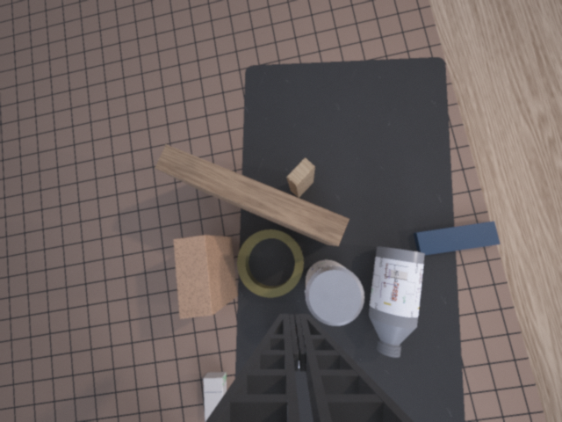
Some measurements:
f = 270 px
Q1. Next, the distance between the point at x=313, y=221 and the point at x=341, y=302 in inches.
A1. 3.8

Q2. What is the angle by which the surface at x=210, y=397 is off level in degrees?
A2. 0

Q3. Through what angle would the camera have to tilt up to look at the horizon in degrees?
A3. 82

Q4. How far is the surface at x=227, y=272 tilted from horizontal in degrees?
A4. 90

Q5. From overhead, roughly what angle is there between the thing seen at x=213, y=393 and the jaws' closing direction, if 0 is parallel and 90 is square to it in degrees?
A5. 85

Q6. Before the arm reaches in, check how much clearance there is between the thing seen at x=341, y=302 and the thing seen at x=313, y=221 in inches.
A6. 0.9

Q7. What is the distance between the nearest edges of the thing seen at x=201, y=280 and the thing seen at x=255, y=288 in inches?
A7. 0.4

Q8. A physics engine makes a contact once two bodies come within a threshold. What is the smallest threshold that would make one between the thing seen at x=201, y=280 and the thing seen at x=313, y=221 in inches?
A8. 2.0

